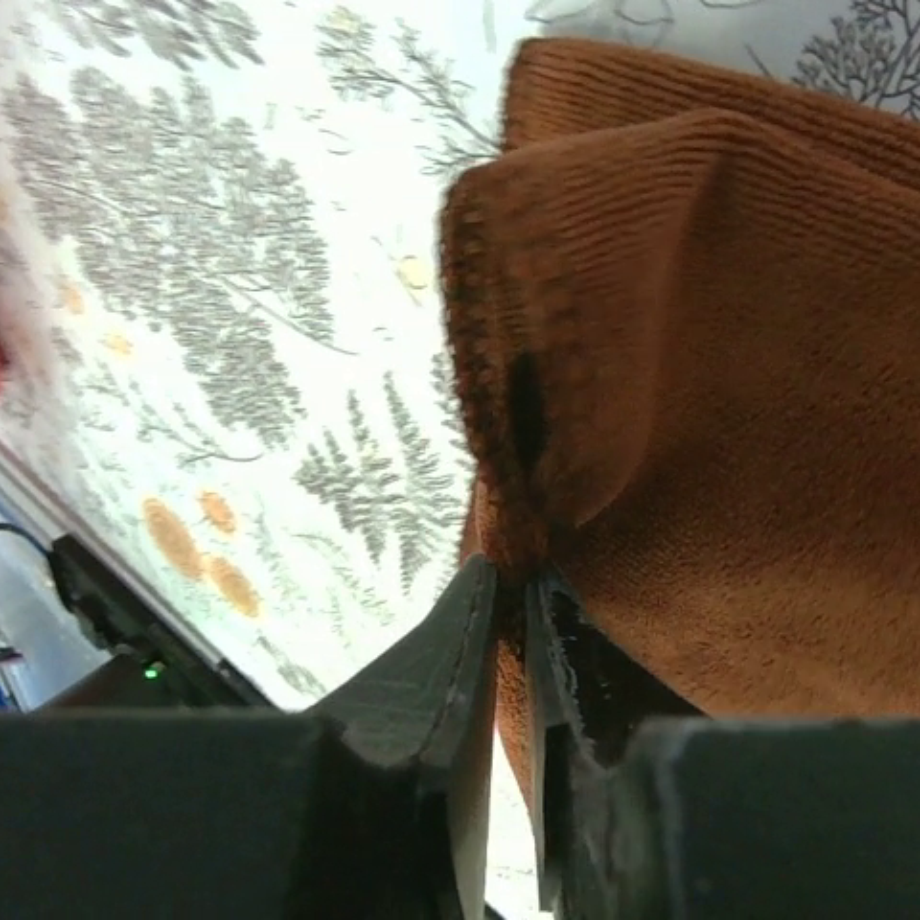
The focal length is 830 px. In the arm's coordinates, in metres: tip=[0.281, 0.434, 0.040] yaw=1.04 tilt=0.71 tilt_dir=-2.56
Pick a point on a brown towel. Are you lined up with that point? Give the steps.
Brown towel: at (890, 382)
Spot straight below the gripper: (618, 477)
Gap right in the picture ~ 0.050 m
Gap up in the picture ~ 0.045 m
Picture right, in the arm's axes = (cos(yaw), sin(yaw)) = (cos(1.04), sin(1.04)) = (0.506, 0.862)
Picture up, in the arm's axes = (-sin(yaw), cos(yaw)) = (-0.862, 0.506)
Move = gap right * picture right + gap up * picture up = 0.050 * (0.506, 0.862) + 0.045 * (-0.862, 0.506) = (-0.013, 0.066) m
New position = tip + move = (0.281, 0.434) + (-0.013, 0.066) = (0.268, 0.500) m
Distance to move = sqrt((-0.013)**2 + 0.066**2) = 0.067 m
Lined up (within 0.02 m)? 0.067 >= 0.02, so no
